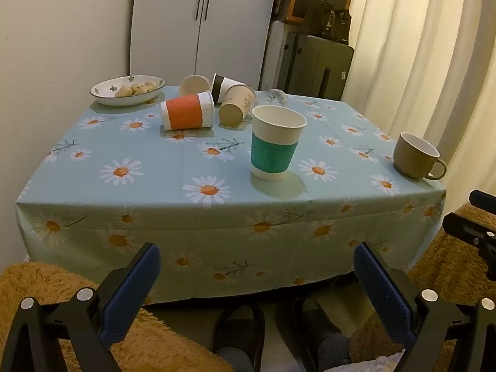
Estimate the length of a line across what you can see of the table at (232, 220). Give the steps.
True size ~ 32.2 cm
Endpoints: (225, 127), (239, 295)
Size in the image = sqrt((239 - 225)**2 + (295 - 127)**2) = 169 px
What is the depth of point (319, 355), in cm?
42.0
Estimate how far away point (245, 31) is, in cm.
152.7
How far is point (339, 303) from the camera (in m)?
0.612
